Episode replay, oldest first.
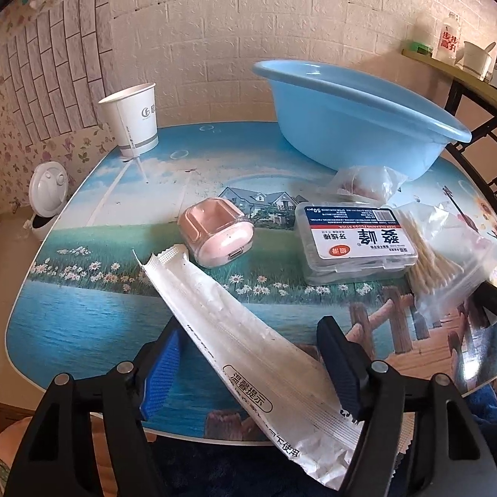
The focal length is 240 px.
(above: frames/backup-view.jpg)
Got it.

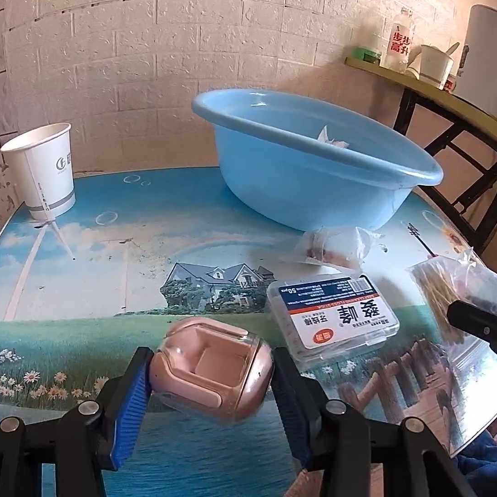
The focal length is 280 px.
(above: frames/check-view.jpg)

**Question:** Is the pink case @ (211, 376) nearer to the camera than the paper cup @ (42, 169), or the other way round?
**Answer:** pink case

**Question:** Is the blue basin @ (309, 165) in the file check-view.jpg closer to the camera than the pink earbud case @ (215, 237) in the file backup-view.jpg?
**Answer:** No.

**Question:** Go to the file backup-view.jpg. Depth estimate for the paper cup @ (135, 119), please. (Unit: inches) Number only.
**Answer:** 8.3

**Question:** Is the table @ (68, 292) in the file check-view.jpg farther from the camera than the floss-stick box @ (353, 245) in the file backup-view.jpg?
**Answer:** Yes.

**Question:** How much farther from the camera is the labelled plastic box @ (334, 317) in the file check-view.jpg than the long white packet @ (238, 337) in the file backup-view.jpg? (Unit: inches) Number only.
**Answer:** 1.3

